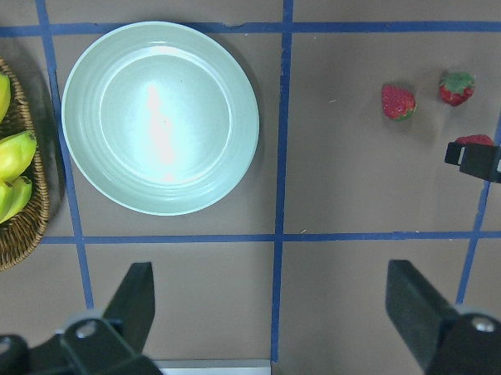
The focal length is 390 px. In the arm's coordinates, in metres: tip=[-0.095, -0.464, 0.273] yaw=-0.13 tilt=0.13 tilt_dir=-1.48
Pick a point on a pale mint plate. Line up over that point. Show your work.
Pale mint plate: at (160, 115)
Where the gripper would land: (250, 129)
Gap right in the picture ≈ -0.094 m
Gap up in the picture ≈ 0.015 m
Picture right, in the arm's axes = (cos(yaw), sin(yaw)) = (cos(-0.13), sin(-0.13)) = (0.992, -0.130)
Picture up, in the arm's axes = (-sin(yaw), cos(yaw)) = (0.130, 0.992)
Move = gap right * picture right + gap up * picture up = -0.094 * (0.992, -0.130) + 0.015 * (0.130, 0.992) = (-0.091, 0.027) m
Goal = tip + move = (-0.095, -0.464) + (-0.091, 0.027) = (-0.186, -0.437) m
Length of the move = sqrt((-0.091)^2 + 0.027^2) = 0.095 m
Lined up before the move (within 0.02 m)? 0.095 >= 0.02, so no
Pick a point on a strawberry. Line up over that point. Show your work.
Strawberry: at (457, 85)
Where the gripper would land: (250, 129)
Gap right in the picture ≈ 0.203 m
Gap up in the picture ≈ 0.042 m
Picture right, in the arm's axes = (cos(yaw), sin(yaw)) = (cos(-0.13), sin(-0.13)) = (0.992, -0.130)
Picture up, in the arm's axes = (-sin(yaw), cos(yaw)) = (0.130, 0.992)
Move = gap right * picture right + gap up * picture up = 0.203 * (0.992, -0.130) + 0.042 * (0.130, 0.992) = (0.207, 0.015) m
Goal = tip + move = (-0.095, -0.464) + (0.207, 0.015) = (0.112, -0.449) m
Length of the move = sqrt(0.207^2 + 0.015^2) = 0.208 m
Lined up before the move (within 0.02 m)? 0.208 >= 0.02, so no
